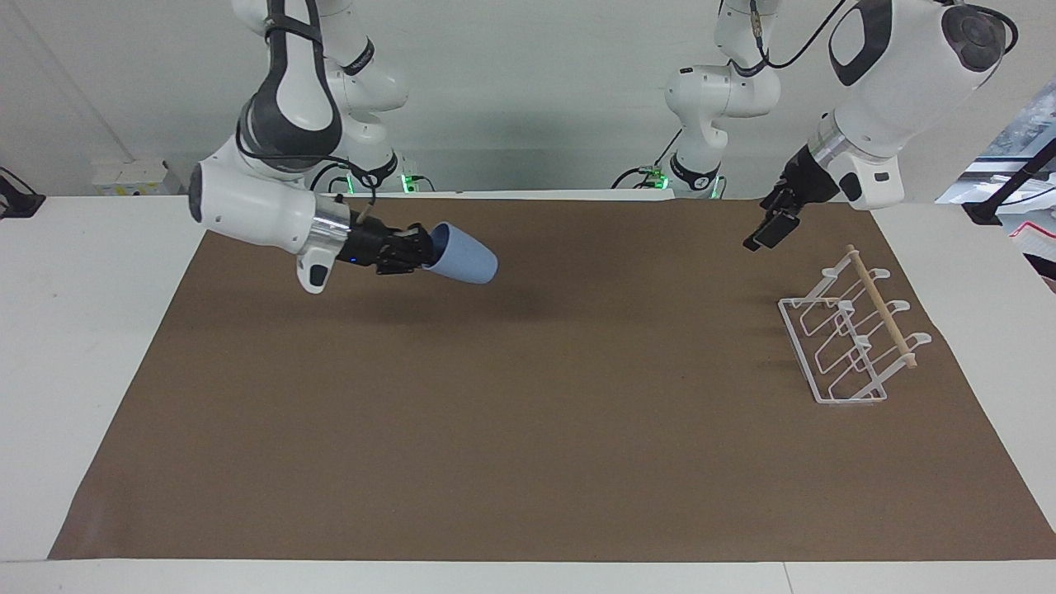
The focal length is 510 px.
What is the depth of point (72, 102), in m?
1.658
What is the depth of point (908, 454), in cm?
89.2
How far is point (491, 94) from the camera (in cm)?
169.8
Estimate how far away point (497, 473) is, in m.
0.858
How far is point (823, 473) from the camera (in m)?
0.867
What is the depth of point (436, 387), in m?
0.951
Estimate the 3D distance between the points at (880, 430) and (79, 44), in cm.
228.1
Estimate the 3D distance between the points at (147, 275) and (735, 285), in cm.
126.2
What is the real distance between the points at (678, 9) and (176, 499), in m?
1.689
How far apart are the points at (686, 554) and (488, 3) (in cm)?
146.4
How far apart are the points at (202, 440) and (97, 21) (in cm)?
135.7
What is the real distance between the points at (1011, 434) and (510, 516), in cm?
91.8
